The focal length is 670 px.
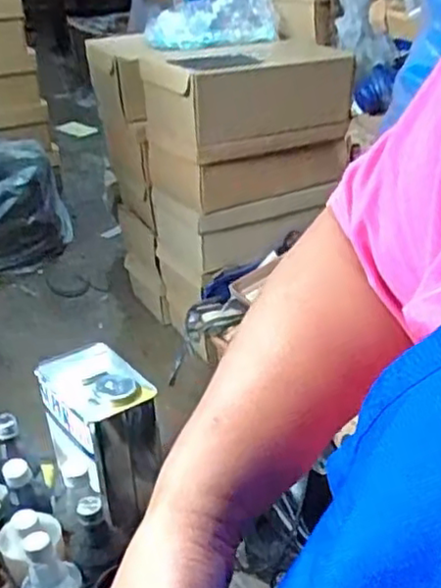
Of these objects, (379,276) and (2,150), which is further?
(2,150)

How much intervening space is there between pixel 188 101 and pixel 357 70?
31.9 cm

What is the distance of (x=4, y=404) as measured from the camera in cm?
123.5

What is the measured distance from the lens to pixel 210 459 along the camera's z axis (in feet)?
1.01

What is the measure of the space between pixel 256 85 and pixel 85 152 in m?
1.13

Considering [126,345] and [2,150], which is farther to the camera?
[2,150]

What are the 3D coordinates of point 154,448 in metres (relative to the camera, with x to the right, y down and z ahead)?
(-0.110, 0.255, 1.080)

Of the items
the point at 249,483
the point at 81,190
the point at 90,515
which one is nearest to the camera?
the point at 249,483

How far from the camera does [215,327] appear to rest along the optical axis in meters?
1.15

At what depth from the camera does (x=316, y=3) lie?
1346 millimetres

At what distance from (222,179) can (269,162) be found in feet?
0.31

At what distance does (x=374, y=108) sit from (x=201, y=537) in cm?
105.4

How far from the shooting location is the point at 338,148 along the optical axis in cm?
125.3

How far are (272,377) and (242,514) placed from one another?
68 millimetres

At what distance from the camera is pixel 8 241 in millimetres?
1614

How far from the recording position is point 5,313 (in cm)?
147.4

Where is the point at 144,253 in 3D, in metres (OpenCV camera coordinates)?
(-0.152, -0.072, 1.418)

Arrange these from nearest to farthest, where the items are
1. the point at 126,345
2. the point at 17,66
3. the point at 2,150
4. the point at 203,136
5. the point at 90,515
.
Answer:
the point at 90,515
the point at 203,136
the point at 126,345
the point at 2,150
the point at 17,66

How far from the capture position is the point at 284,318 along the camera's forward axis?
0.34m

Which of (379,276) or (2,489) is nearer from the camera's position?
(379,276)

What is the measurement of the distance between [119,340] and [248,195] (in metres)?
0.41

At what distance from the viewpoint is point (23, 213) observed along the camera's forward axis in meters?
1.64

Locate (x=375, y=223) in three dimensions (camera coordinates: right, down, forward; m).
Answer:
(0.074, -0.031, 0.329)
